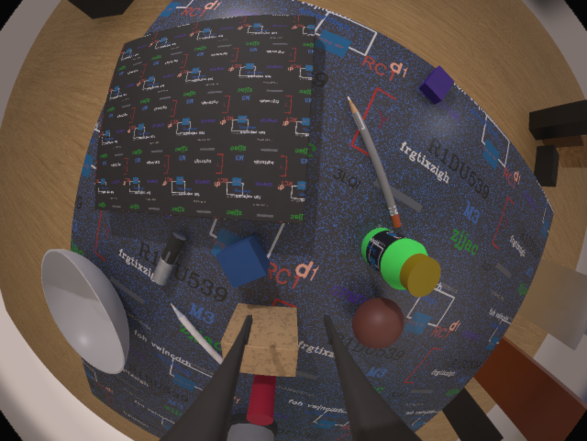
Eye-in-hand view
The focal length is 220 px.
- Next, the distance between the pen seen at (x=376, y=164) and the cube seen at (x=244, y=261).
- 15.5 centimetres or so.
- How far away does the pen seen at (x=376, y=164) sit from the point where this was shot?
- Its depth is about 19.9 centimetres.
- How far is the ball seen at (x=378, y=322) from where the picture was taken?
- About 17.8 centimetres.
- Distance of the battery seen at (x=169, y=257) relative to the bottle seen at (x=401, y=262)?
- It's about 21.8 centimetres.
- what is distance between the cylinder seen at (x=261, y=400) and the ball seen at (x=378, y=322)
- Somewhere around 14.3 centimetres.
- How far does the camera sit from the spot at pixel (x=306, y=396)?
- It's roughly 25.1 centimetres from the lens.
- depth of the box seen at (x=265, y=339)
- I'd estimate 16.7 centimetres.
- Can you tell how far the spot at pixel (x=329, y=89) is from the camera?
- It's about 19.6 centimetres away.
